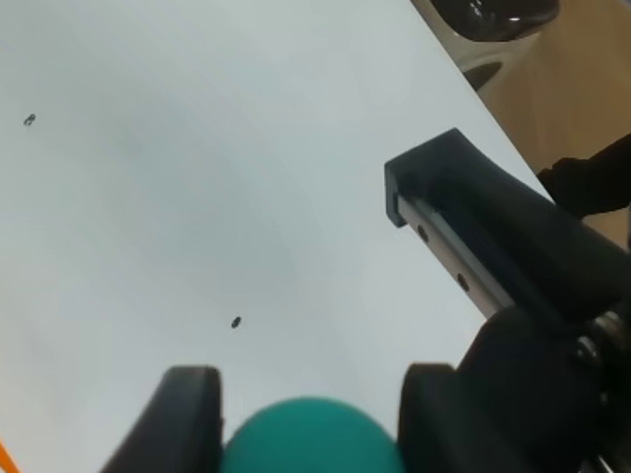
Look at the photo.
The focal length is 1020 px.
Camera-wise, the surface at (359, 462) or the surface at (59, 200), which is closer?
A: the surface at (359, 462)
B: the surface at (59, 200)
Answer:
A
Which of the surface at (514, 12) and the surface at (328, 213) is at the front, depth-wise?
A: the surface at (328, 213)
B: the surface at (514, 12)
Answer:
A
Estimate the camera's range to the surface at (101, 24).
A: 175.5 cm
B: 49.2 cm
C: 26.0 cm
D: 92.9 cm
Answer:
B
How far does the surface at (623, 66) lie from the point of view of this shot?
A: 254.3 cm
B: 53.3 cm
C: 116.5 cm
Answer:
A
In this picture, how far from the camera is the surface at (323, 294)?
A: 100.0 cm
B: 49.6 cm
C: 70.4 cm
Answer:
B
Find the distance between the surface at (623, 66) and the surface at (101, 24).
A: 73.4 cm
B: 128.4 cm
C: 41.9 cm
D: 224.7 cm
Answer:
D
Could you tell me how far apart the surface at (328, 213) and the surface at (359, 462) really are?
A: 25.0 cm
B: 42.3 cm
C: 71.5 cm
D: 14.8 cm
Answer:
B
